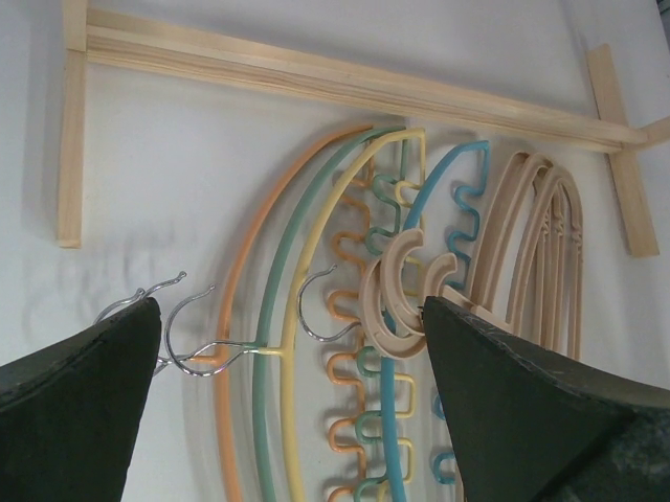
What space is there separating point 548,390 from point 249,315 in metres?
0.253

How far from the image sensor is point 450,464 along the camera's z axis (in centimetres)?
37.2

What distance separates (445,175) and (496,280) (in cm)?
10.9

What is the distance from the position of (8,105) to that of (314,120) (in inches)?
8.65

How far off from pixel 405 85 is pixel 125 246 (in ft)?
0.828

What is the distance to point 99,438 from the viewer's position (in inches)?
3.75

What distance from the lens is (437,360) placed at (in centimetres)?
14.1

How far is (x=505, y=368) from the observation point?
0.325 ft

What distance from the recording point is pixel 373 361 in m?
0.354

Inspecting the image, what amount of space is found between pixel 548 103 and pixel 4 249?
56.0 centimetres

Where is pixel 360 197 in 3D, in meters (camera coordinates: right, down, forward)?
(0.021, -0.045, 0.381)

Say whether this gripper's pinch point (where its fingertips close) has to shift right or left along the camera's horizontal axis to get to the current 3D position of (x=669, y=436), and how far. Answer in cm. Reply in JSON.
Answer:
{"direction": "right", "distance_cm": 5.6}

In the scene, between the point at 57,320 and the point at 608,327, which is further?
the point at 608,327

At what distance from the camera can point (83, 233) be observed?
0.893 ft

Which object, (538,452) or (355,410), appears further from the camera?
(355,410)

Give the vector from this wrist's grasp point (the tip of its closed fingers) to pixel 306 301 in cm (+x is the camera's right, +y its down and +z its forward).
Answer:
(-0.8, 2.0, 19.0)

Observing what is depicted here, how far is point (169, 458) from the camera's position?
27.0cm

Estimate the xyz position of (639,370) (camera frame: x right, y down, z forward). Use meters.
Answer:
(0.336, 0.134, 0.526)

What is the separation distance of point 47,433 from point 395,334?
278 millimetres

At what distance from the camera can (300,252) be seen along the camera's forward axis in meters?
0.340

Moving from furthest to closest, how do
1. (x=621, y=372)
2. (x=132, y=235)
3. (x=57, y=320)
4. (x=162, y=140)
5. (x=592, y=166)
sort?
(x=592, y=166), (x=621, y=372), (x=162, y=140), (x=132, y=235), (x=57, y=320)

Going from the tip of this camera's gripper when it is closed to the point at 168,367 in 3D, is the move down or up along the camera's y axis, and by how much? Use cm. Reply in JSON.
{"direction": "down", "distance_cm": 5.7}

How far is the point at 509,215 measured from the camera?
439 millimetres

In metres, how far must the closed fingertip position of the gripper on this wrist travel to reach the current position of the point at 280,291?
0.179

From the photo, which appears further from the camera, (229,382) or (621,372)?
(621,372)

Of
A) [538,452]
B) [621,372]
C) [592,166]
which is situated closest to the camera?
[538,452]

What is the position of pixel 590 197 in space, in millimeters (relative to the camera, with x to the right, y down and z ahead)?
(296, -63, 548)
